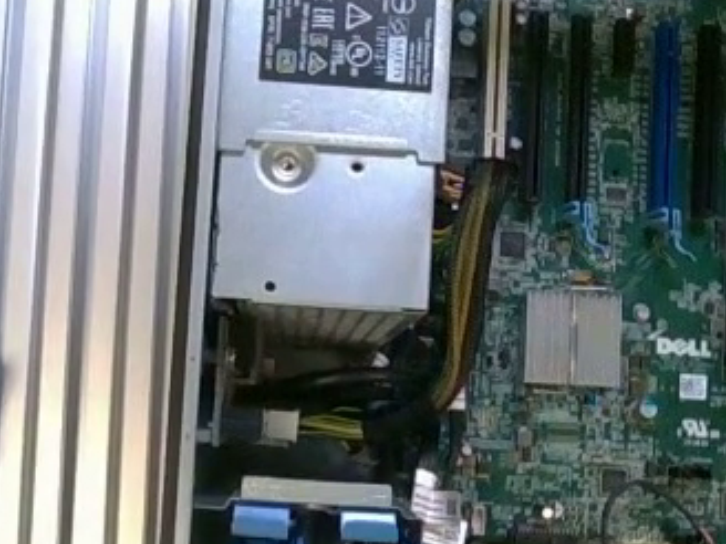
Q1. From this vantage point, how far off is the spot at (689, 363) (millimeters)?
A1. roughly 403 mm

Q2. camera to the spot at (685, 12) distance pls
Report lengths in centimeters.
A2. roughly 43 cm

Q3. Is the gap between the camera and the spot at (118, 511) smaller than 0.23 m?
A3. no

